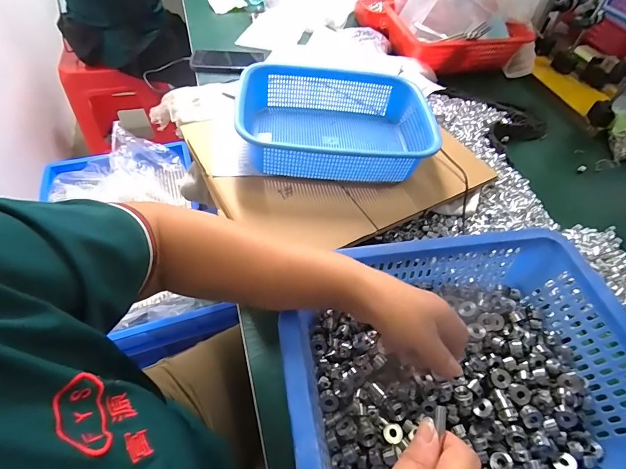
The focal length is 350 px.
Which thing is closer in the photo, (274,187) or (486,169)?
(274,187)

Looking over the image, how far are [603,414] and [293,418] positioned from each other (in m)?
0.34

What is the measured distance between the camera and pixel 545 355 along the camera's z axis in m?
0.39

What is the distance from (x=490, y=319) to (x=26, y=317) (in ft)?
1.37

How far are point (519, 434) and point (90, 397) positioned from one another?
38.1 centimetres

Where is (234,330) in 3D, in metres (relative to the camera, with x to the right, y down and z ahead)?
(-0.136, 0.167, 0.602)

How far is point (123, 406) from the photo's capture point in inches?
8.79

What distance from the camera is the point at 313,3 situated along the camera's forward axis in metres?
0.90

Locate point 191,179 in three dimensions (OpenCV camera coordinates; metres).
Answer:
(-0.185, -0.084, 0.527)

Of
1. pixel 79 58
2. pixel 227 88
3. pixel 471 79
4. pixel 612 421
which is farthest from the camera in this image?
pixel 79 58

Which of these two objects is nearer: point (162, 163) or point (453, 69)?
point (453, 69)

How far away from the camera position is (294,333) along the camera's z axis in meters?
0.33

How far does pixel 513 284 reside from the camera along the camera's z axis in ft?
1.50

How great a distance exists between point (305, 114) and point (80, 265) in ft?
1.48

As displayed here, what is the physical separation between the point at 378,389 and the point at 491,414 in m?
0.12

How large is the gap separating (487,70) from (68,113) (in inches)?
75.05

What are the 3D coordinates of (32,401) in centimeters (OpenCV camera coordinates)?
(-14.2, 8.4, 17.4)

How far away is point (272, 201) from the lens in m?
0.47

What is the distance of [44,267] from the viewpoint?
210mm

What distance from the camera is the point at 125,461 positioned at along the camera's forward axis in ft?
0.65

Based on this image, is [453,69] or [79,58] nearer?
[453,69]

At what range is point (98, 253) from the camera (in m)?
0.25

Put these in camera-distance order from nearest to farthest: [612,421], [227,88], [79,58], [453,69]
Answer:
[612,421] < [227,88] < [453,69] < [79,58]
